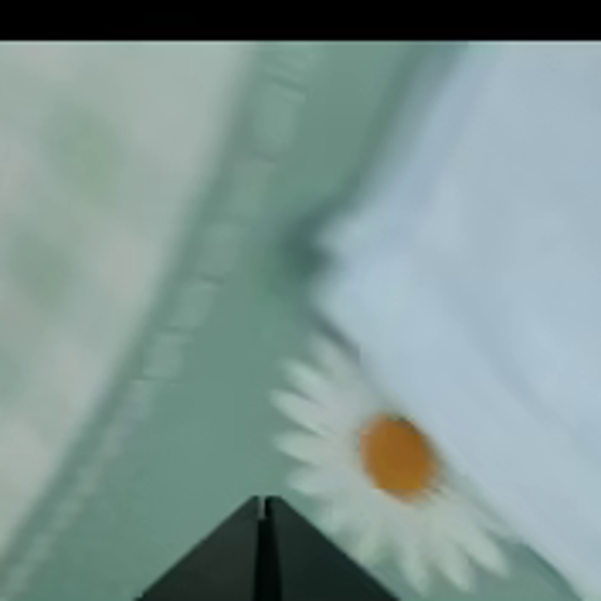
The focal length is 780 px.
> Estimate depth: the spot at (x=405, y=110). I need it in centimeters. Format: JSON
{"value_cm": 35.3}
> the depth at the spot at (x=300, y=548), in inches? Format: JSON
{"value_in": 6.1}
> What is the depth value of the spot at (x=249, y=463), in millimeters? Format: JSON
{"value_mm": 419}
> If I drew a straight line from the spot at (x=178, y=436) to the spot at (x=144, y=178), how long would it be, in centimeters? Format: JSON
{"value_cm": 14.2}
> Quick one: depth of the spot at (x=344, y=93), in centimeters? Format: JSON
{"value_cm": 35.8}
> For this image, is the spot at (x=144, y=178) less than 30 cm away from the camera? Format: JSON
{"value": false}
